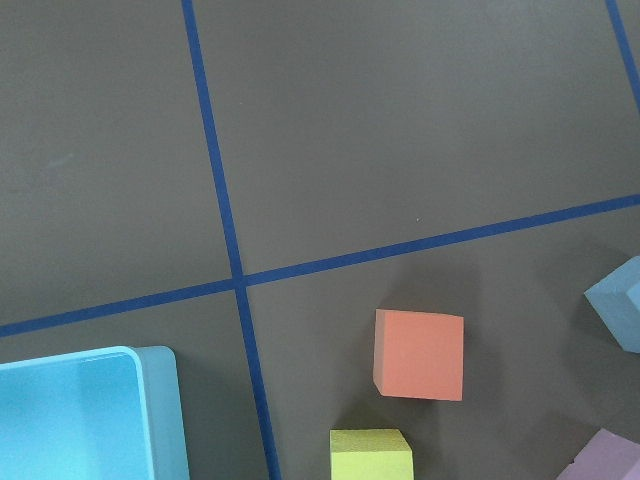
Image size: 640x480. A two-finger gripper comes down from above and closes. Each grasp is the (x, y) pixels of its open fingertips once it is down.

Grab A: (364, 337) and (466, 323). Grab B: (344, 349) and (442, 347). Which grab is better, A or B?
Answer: A

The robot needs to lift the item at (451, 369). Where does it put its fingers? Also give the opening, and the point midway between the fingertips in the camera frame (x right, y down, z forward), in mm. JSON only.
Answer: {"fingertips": [[364, 346], [465, 354]], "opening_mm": 81, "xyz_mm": [77, 88, 377]}

